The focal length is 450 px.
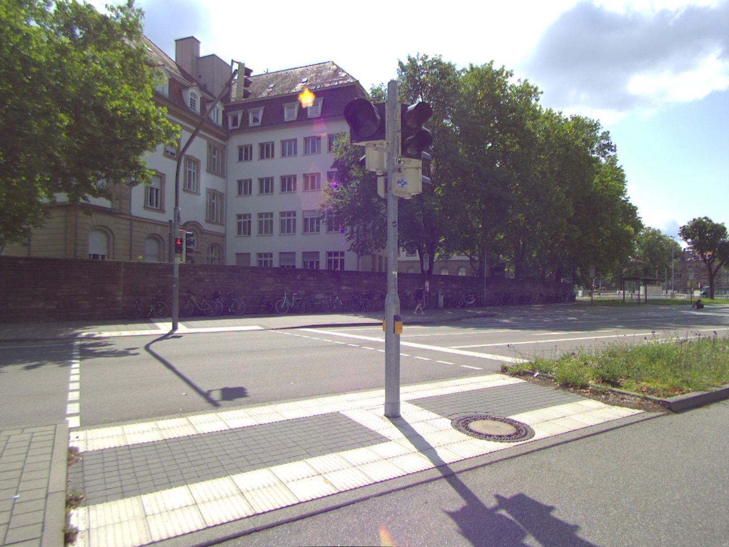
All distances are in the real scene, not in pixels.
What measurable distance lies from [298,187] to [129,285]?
895 inches

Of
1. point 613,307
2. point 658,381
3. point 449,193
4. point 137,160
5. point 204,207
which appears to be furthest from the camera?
point 204,207

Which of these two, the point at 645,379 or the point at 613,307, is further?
the point at 613,307

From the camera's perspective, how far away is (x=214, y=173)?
40.8m

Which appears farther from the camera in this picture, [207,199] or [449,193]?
[207,199]

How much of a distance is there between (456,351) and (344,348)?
242 centimetres

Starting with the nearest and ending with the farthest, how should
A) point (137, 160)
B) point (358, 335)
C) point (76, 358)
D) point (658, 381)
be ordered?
point (658, 381)
point (76, 358)
point (358, 335)
point (137, 160)

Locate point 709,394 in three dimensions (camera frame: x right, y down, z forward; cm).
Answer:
(443, 150, 592)

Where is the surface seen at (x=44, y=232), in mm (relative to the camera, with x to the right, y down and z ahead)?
(-20446, -2528, 27959)

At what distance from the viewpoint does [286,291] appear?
23.1 metres

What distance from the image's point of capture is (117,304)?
17.9 m

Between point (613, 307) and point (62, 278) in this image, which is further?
point (613, 307)

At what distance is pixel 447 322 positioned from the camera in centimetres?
1894

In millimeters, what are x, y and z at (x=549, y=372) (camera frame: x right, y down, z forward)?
(2629, 1362, 6486)

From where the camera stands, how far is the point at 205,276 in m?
20.2

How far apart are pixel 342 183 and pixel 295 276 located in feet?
36.6

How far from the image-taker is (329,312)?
21.4 m

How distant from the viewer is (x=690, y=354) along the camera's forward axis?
7205 mm

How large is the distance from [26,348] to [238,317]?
8.84m

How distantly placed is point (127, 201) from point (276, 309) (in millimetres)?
16941

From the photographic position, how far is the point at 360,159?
490cm

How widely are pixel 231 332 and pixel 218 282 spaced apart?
7.74 m

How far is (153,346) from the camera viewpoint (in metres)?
10.2
